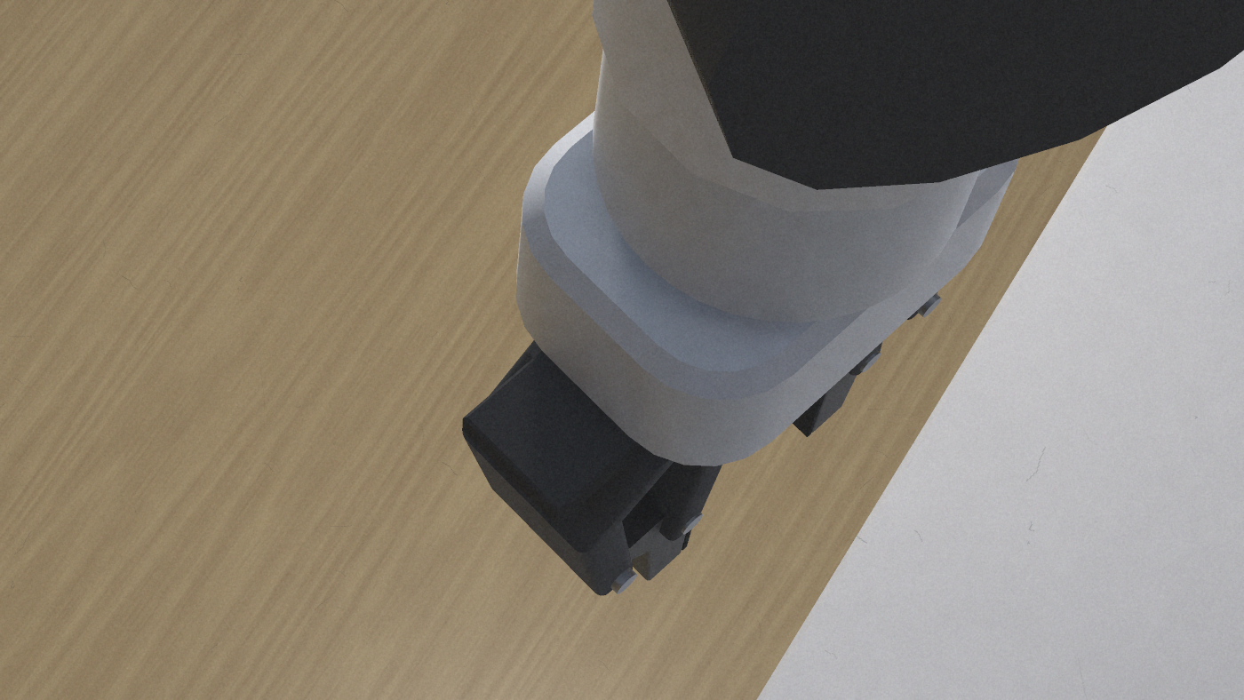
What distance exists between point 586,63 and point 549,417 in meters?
1.17

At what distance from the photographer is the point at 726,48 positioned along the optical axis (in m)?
0.25

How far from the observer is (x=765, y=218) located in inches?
13.24

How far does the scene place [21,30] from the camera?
60.98 inches

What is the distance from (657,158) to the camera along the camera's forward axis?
339 mm

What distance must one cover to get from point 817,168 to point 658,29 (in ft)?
0.13

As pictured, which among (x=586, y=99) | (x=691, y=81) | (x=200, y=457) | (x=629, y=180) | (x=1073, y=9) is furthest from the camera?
(x=586, y=99)

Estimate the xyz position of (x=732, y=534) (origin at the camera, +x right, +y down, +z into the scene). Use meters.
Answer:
(0.059, 0.098, 1.431)

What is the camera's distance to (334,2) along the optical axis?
1.56m

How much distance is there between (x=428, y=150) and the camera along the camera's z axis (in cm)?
152.3

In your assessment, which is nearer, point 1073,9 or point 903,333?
point 1073,9

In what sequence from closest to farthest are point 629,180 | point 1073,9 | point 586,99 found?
point 1073,9 → point 629,180 → point 586,99

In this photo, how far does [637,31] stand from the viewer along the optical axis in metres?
0.32

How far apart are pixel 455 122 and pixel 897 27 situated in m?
1.28

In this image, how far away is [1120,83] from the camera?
0.28 m

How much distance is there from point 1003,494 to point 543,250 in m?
0.41

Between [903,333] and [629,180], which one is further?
[903,333]

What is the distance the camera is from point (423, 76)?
1.54 meters

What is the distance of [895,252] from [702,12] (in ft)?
0.34

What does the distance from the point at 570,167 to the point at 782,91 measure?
116 mm

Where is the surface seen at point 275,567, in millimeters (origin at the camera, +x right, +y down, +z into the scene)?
(-181, 114, 1418)

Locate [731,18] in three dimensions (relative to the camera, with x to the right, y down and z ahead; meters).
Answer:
(0.010, -0.030, 0.246)

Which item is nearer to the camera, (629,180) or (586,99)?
(629,180)
